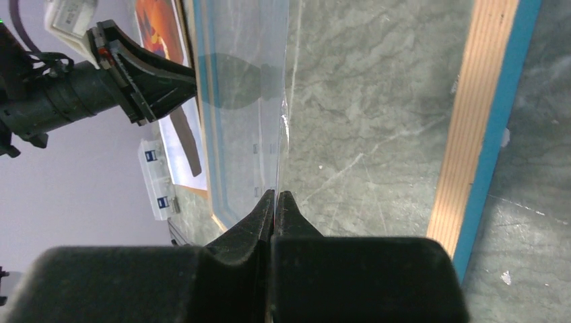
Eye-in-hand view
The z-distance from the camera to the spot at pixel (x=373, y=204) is 7.8 in.
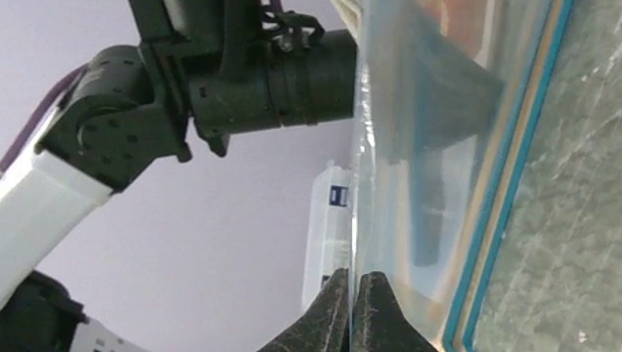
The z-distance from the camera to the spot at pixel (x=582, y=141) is 12.6 in.
